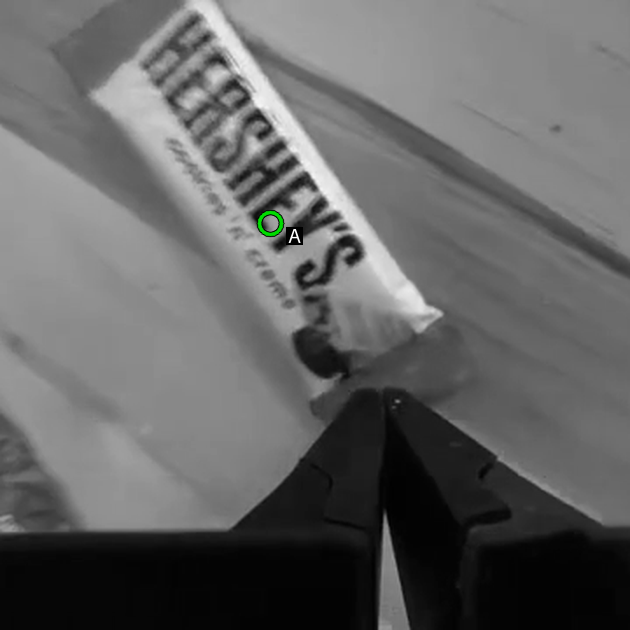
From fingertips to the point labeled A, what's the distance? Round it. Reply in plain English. I estimate 4 centimetres.
